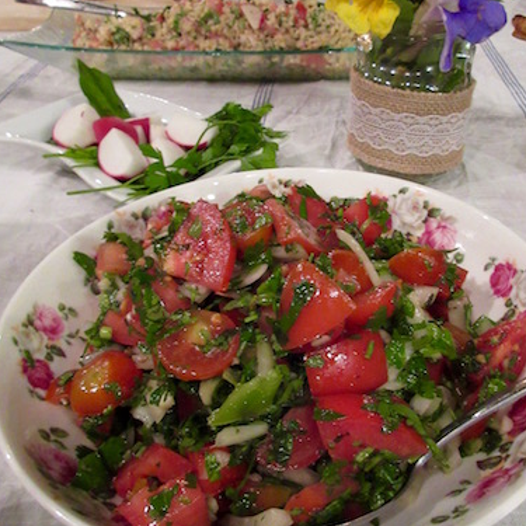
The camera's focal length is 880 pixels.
Query: The burlap wrapped vase — how wide is it in reality? A rough figure will do.
Result: 82 mm
Query: The cut tomato wedge seen at x=202, y=248: how wide? A rough figure will do.
Result: 35 mm
Query: The diced tomato seen at x=362, y=428 or the silver serving spoon seen at x=66, y=3: which one is farther away from the camera?
Result: the silver serving spoon
Query: If I drew a straight line from the burlap wrapped vase seen at x=407, y=126 to the diced tomato seen at x=362, y=428, how long would it be? A rough figure will do.
Result: 269 mm
Query: Of the cut tomato wedge seen at x=202, y=248 and the burlap wrapped vase, which lies nearer to the camera?
Result: the cut tomato wedge
